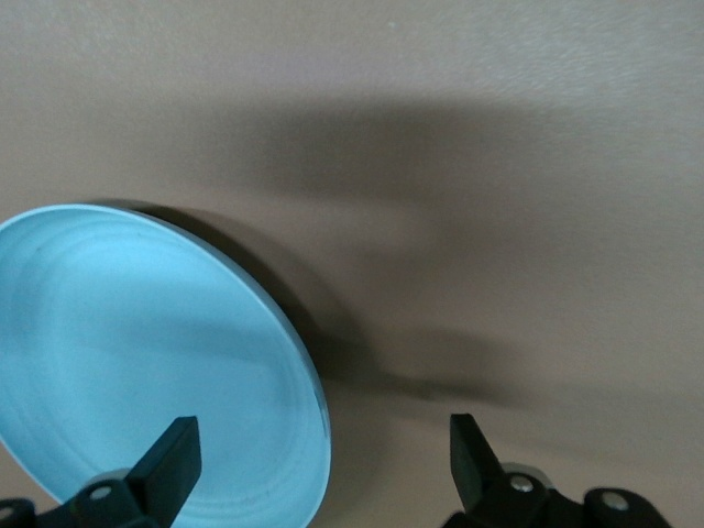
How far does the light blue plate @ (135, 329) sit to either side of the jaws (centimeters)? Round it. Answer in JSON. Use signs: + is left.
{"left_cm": 10}

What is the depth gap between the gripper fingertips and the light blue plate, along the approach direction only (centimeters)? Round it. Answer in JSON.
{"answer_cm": 6}

